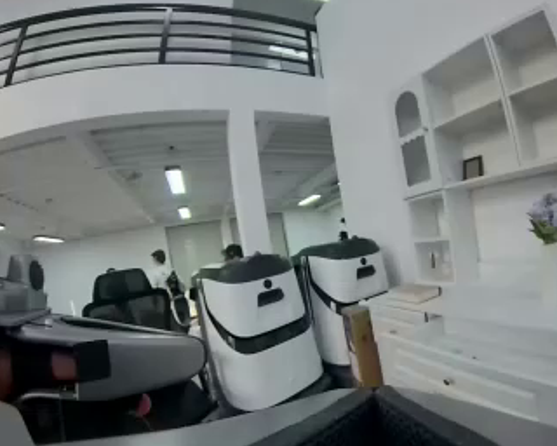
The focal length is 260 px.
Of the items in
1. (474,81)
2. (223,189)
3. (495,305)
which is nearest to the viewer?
(495,305)

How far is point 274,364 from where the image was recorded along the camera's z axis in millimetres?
1380

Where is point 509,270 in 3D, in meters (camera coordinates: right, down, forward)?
(1.136, 0.225, 0.962)

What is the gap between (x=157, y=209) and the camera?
5098mm

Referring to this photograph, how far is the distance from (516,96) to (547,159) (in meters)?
0.319

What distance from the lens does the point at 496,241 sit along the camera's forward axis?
104.4 cm

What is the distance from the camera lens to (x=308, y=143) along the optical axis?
378.0 centimetres

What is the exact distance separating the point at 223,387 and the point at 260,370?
317 millimetres

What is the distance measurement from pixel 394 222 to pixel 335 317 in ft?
2.763

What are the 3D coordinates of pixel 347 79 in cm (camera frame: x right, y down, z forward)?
(54.2, -132.8, 225.7)

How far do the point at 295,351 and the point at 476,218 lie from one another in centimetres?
130.8

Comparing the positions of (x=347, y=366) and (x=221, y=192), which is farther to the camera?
(x=221, y=192)

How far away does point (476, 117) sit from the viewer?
3.258ft

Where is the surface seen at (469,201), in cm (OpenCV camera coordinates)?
(101.0, -14.9, 117.7)

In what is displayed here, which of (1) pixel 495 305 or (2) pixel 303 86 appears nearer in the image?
(1) pixel 495 305

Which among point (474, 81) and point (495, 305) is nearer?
point (495, 305)

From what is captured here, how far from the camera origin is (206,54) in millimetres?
2586

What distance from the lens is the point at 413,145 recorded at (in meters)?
1.287

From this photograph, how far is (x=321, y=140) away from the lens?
3.672 metres

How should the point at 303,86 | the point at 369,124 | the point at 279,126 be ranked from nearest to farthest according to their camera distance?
1. the point at 369,124
2. the point at 303,86
3. the point at 279,126

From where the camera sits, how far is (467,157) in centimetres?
119.3

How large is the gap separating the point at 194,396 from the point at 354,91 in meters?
2.474

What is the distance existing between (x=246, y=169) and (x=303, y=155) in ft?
6.413
